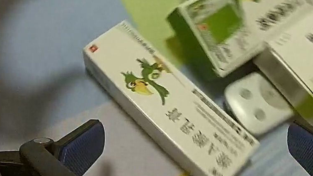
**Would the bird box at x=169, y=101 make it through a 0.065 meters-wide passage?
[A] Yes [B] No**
A

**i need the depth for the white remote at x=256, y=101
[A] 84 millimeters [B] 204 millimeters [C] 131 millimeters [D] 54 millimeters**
B

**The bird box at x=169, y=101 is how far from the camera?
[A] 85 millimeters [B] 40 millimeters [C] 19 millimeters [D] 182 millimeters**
D

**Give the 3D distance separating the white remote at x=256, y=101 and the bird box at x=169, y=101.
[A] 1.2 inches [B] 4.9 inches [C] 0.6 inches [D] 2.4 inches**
D

